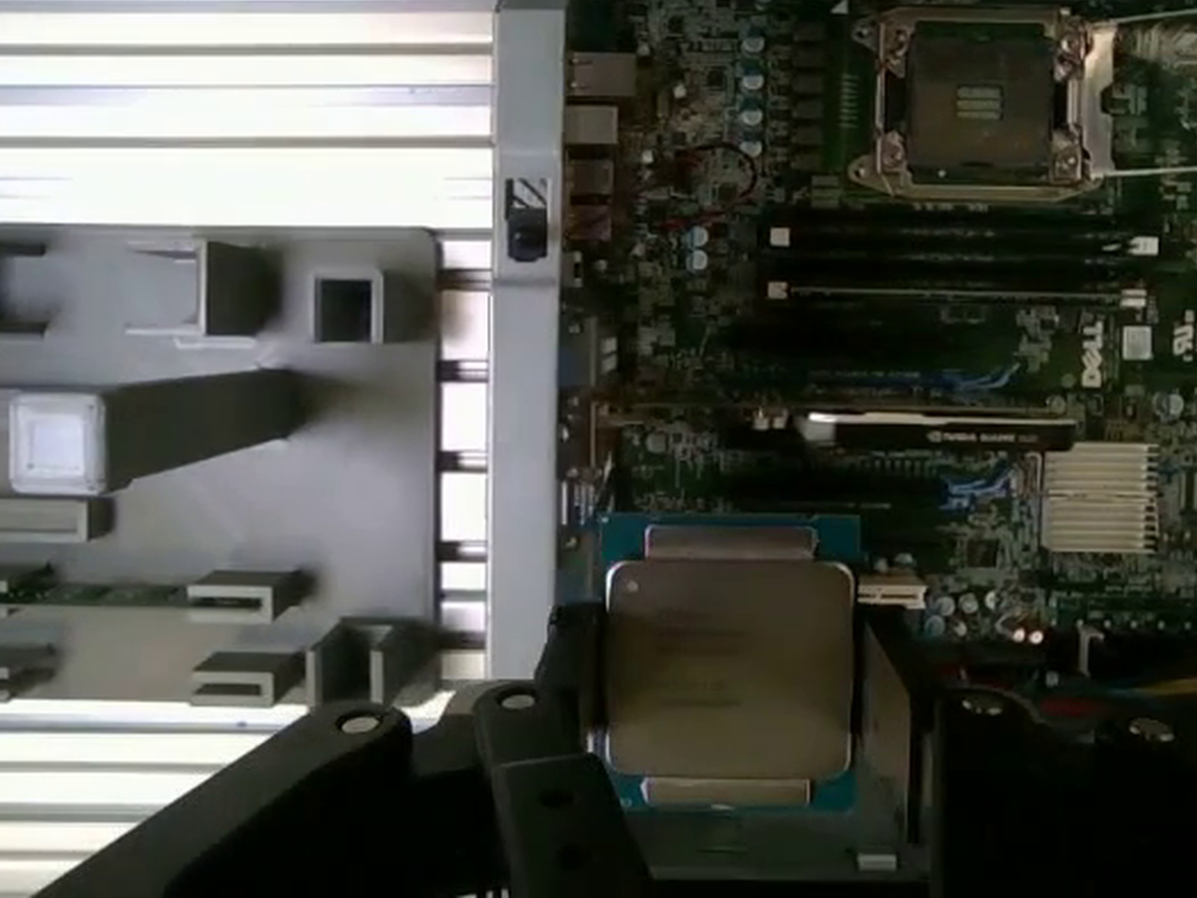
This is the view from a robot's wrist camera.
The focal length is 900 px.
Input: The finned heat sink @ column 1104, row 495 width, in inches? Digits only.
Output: 1.8
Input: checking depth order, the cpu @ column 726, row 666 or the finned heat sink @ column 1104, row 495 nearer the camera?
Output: cpu
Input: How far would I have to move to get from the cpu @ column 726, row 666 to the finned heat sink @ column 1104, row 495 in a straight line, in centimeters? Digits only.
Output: 26.6
